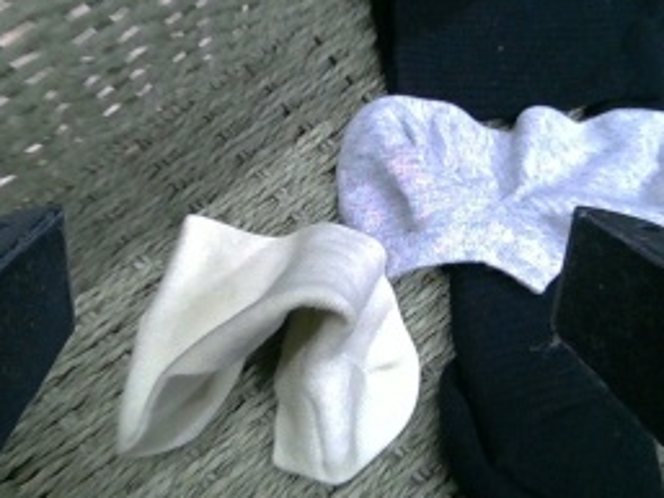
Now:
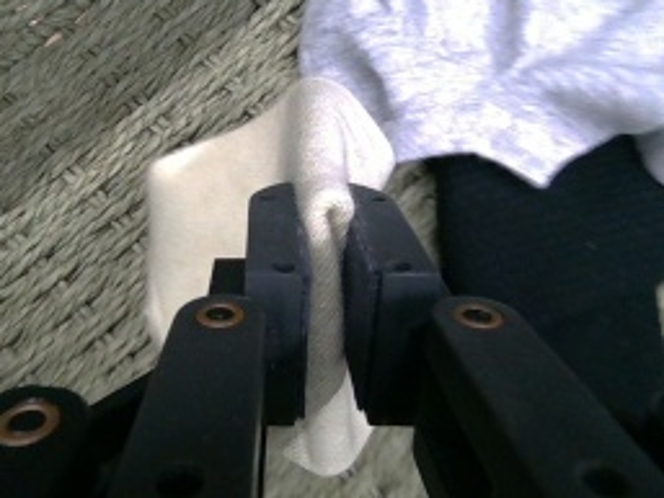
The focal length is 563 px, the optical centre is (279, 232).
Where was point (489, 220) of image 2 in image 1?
[496, 319]
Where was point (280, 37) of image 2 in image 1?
[321, 157]
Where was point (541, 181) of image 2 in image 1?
[539, 288]
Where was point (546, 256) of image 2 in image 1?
[545, 353]
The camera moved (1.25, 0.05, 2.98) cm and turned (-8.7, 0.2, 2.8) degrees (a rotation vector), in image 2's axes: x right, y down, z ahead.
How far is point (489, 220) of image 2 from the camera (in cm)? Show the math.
Same point in image 1: (496, 319)
Lens distortion: small
Without the rotation = (496, 319) rotated by (8.7, -0.2, -2.8) degrees = (493, 222)
Disparity in x = 493 - 489 = 4 px, too small to triangulate
Depth by eye ≈ 16.3 cm
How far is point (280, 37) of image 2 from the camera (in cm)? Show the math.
Same point in image 1: (321, 157)
Lens distortion: small
Without the rotation = (321, 157) rotated by (8.7, -0.2, -2.8) degrees = (314, 66)
Disparity in x = 314 - 280 = 34 px
Pixels from centre = 314 - 279 = 35 px
Depth = (focal length × move right - pixels from centre × move ahead) / disparity = (563 × 1.25 - 35 × 2.98) / 34 = (703.75 - 104.3) / 34 = 599.45 / 34 = 17.6 cm
